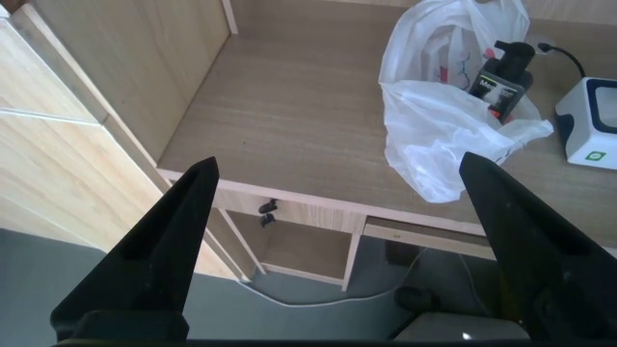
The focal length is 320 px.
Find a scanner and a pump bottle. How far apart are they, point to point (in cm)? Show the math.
Scanner: at (592, 120), depth ≈ 42.4 cm
Pump bottle: at (501, 82), depth ≈ 41.2 cm
Difference in the image plane ≈ 13.6 cm
Depth difference = 42.4 − 41.2 = 1.2 cm
Total distance = √(difference in the image plane² + depth difference²) = √(13.6² + 1.2²) = 13.7 cm
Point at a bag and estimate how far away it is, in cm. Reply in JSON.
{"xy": [453, 144], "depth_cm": 37.6}
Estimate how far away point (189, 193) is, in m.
0.104
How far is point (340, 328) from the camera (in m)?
1.014
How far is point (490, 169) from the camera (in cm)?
11.2
